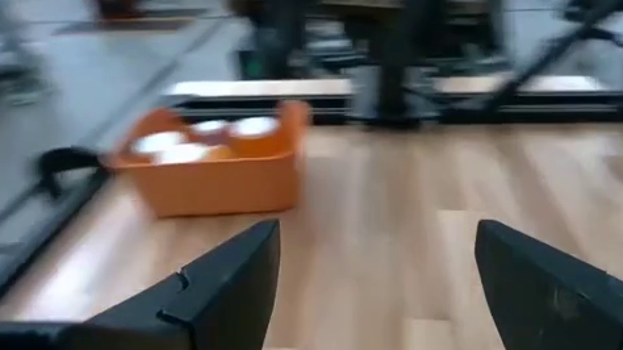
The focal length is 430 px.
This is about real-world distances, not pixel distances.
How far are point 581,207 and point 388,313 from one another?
0.26m

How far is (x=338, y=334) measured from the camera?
1.119 feet

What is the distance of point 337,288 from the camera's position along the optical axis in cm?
38.0

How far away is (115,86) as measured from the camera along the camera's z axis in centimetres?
316.8

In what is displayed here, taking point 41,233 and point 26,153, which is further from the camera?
point 26,153

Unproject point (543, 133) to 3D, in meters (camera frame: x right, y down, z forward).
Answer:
(0.324, -0.057, 0.565)

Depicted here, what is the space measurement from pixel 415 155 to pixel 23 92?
3.44 metres

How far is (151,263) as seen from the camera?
429 mm

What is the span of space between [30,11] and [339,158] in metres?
5.58

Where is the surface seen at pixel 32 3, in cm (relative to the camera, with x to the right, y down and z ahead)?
(-313.9, -194.1, 501.5)

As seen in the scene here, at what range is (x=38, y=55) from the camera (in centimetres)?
382.7

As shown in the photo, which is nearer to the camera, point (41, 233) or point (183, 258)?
point (183, 258)

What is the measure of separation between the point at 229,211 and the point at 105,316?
41.3 cm

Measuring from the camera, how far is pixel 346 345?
33.2 cm

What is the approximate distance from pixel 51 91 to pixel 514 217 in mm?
3469

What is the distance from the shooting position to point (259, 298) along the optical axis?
0.09m

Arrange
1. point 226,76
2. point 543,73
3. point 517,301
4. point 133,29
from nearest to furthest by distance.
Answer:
point 517,301, point 543,73, point 226,76, point 133,29

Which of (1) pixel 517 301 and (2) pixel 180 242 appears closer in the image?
(1) pixel 517 301

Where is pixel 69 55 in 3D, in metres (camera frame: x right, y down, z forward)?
(-2.080, -1.028, 3.819)

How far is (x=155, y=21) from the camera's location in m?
4.56

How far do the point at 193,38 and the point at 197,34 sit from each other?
0.10 m

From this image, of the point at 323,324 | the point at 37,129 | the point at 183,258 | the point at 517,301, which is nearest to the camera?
the point at 517,301

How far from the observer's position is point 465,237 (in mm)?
415
